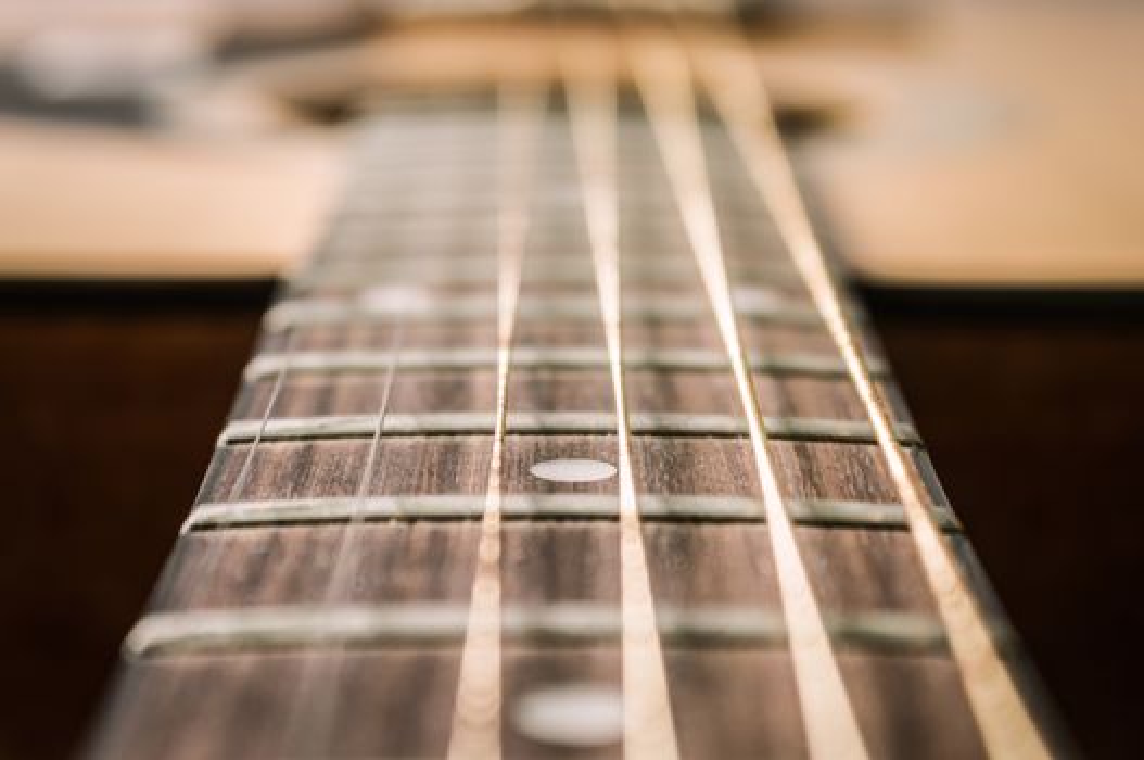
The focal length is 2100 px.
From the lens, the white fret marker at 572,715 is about 11.4 centimeters away.
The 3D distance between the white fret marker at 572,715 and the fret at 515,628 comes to 0.9 centimeters.
